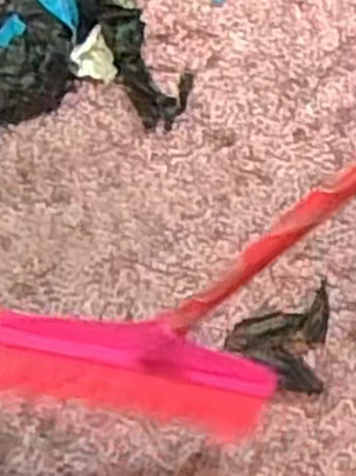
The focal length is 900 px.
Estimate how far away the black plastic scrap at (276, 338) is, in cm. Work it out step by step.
Edges: (320, 282), (320, 394)
Real size ~ 13.5 cm
Size in pixels = 394 - 282 = 112 px
Distance from the camera = focal length * real size / size in pixels = 900 * 13.5 / 112 = 108.5 cm
